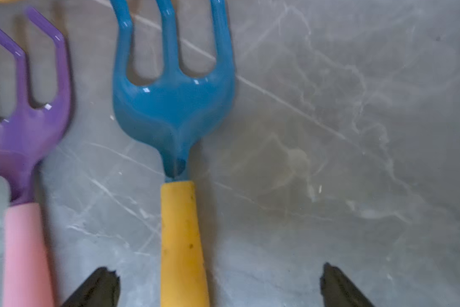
Question: Are the gripper fingertips closer than 5.9 centimeters to the dark blue rake at (175, 102)? Write 1 for yes and 0 for no.
Answer: 0

